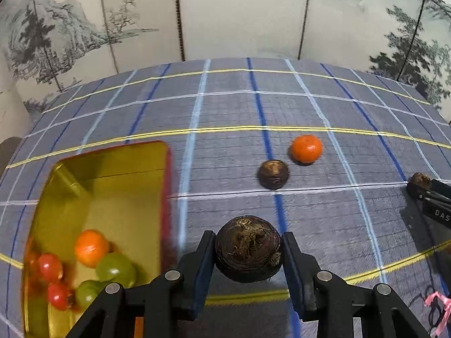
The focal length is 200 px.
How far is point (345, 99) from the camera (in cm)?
36.3
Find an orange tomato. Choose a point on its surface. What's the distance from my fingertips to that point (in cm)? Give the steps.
Where the fingertips would meet: pixel (246, 236), depth: about 13.1 cm
Orange tomato: pixel (306, 148), depth: about 23.1 cm
Ahead = object depth - fingertip depth = 23.1 - 13.1 = 10.0 cm
Right of the fingertips: about 7.0 cm
Down from the fingertips: about -7.6 cm
Distance = sqrt(ahead^2 + right^2 + down^2) = sqrt(10.0^2 + 7.0^2 + (-7.6)^2) = 14.4 cm
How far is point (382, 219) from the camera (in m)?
0.20
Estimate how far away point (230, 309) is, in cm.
15.1
